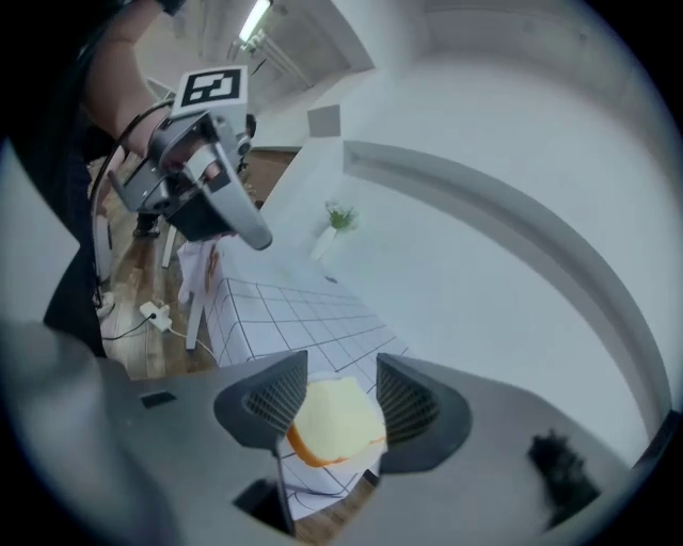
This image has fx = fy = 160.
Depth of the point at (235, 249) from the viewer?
~16.4 inches
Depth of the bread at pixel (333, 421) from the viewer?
~6.8 inches
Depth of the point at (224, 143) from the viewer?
~4.7 inches
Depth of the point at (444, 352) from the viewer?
~21.4 inches
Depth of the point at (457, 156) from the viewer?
~19.5 inches
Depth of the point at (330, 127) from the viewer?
~34.2 inches
